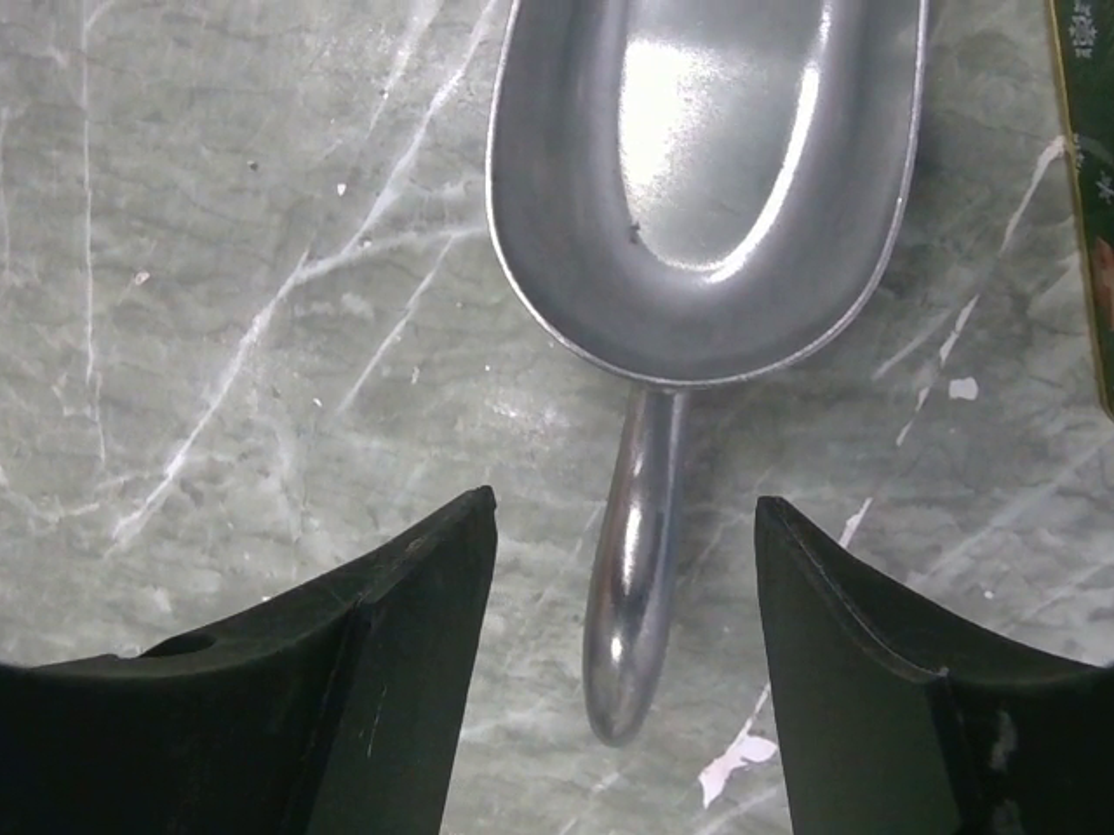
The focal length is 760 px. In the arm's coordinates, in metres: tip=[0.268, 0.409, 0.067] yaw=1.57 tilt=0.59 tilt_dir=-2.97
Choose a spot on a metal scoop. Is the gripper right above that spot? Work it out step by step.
Metal scoop: pixel (705, 126)
Where the gripper would land: (636, 471)
Error right in the image ≈ 0.012 m
Error up in the image ≈ 0.075 m
Image right, in the arm's axes = (cos(yaw), sin(yaw)) = (cos(1.57), sin(1.57)) = (0.001, 1.000)
Image up, in the arm's axes = (-sin(yaw), cos(yaw)) = (-1.000, 0.001)
Move = error right × image right + error up × image up = 0.012 × (0.001, 1.000) + 0.075 × (-1.000, 0.001) = (-0.075, 0.012) m
New position = tip + move = (0.268, 0.409) + (-0.075, 0.012) = (0.193, 0.421) m
Distance to move = √((-0.075)² + 0.012²) = 0.076 m
Lined up (within 0.02 m)? 0.076 ≥ 0.02, so no
